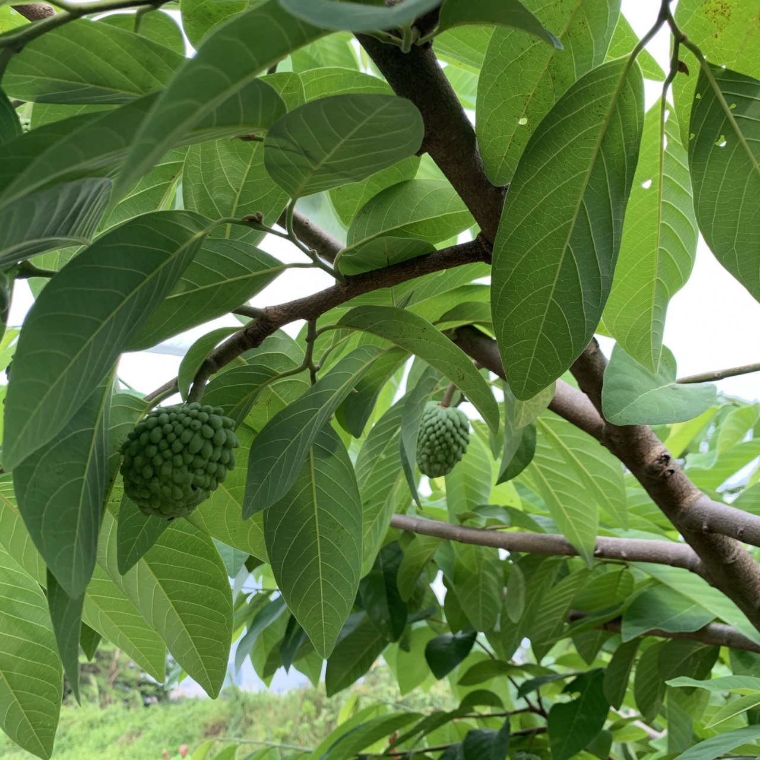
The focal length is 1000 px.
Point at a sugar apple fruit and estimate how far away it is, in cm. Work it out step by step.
Position in the image: (178, 458)
Edges: (133, 501), (222, 414)
Size in the image = sqrt((222 - 133)^2 + (501 - 414)^2) = 124 px
Actual size ≈ 5.7 cm
Depth = focal length * actual size / size in the image = 1000 * 5.7 / 124 = 46.0 cm
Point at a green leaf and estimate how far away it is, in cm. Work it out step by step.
Position in the image: (564, 227)
Edges: (517, 398), (610, 62)
Size in the image = sqrt((610 - 517)^2 + (398 - 62)^2) = 349 px
Actual size ≈ 15.2 cm
Depth = focal length * actual size / size in the image = 1000 * 15.2 / 349 = 43.6 cm
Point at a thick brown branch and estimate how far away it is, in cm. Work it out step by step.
Position in the image: (555, 544)
Edges: (390, 523), (700, 562)
Size in the image = sqrt((700 - 390)^2 + (562 - 523)^2) = 312 px
Actual size ≈ 25.2 cm
Depth = focal length * actual size / size in the image = 1000 * 25.2 / 312 = 80.8 cm
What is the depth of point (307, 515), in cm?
52.6
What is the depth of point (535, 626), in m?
0.903
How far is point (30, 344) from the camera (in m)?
0.363
